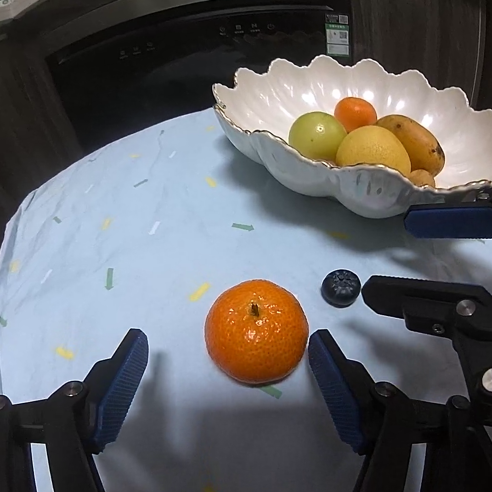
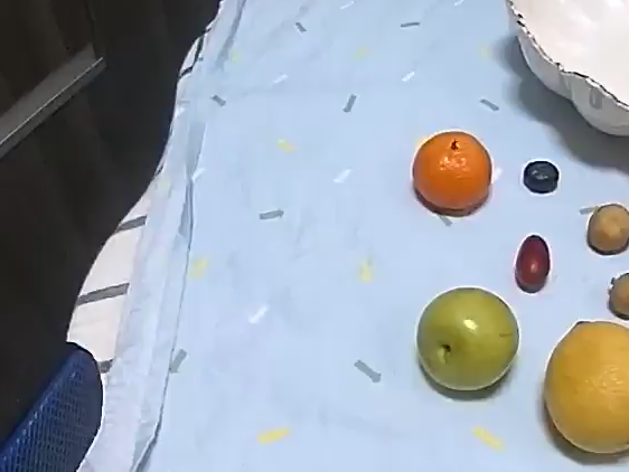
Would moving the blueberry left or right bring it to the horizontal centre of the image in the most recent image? left
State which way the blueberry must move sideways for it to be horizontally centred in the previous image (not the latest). left
